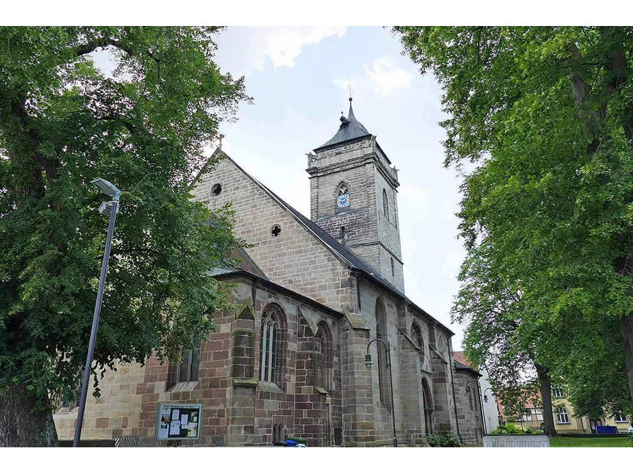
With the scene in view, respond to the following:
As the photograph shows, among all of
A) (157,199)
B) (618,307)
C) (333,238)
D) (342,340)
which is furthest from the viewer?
(333,238)

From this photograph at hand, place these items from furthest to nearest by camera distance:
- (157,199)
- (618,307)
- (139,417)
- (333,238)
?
(333,238), (139,417), (157,199), (618,307)

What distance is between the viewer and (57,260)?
352 inches

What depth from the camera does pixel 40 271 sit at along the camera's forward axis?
812 cm

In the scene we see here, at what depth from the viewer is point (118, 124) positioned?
10.1 m

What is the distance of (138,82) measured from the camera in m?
11.4

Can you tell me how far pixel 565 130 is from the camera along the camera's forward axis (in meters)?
9.40

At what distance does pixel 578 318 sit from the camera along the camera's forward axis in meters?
9.62

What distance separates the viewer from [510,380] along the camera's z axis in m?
29.6

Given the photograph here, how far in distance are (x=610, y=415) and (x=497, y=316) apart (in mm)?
20358

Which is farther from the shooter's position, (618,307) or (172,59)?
(172,59)

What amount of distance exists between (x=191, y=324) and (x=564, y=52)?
9.45 metres

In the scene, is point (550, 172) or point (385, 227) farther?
point (385, 227)

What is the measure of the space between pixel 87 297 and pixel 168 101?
4539 mm

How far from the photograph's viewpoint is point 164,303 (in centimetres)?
1125

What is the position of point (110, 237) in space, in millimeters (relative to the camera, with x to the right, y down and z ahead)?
(-3778, 0, 8828)

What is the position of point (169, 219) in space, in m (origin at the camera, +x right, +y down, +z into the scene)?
(-3.05, -0.37, 9.97)

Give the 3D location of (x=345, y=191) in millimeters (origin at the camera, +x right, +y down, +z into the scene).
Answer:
(1897, -2946, 31344)

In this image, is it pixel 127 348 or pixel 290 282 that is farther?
pixel 290 282

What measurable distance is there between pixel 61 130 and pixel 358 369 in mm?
12084

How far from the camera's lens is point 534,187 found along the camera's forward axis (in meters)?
9.17

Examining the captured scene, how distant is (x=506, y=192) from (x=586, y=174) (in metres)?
1.73

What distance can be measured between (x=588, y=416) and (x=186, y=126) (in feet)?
125
